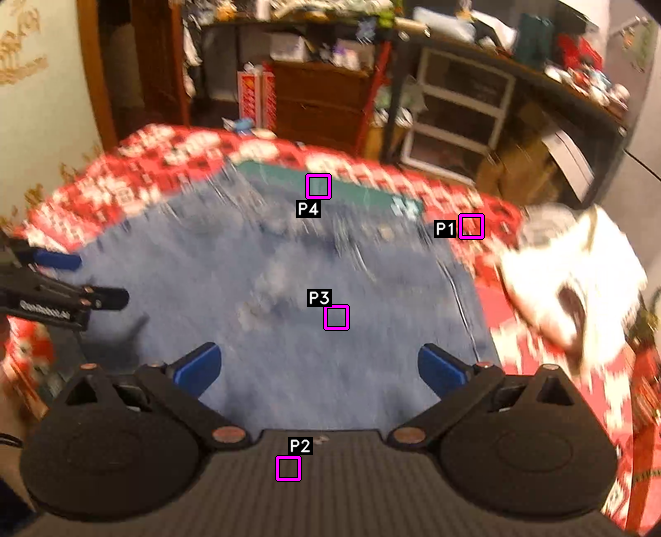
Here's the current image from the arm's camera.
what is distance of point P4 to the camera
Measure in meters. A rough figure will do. 0.43 metres
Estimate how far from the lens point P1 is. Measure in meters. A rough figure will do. 0.39 metres
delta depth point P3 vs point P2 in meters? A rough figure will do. 0.22 metres
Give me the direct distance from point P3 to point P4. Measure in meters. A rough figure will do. 0.23 metres
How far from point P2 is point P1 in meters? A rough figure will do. 0.42 metres
